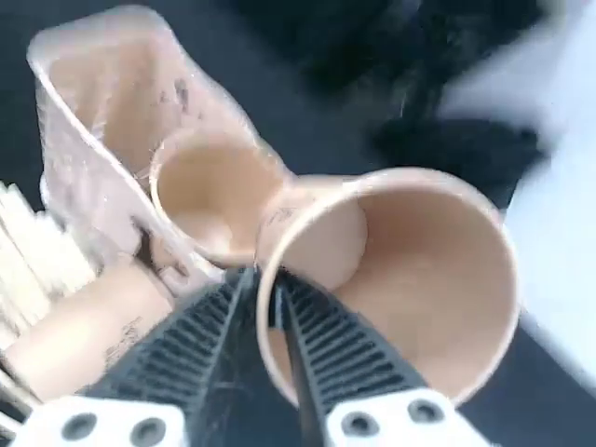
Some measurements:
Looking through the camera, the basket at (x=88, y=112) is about 25.3 centimetres away.
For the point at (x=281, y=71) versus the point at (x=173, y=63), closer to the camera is the point at (x=173, y=63).
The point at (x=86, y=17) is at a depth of 38.7 centimetres.
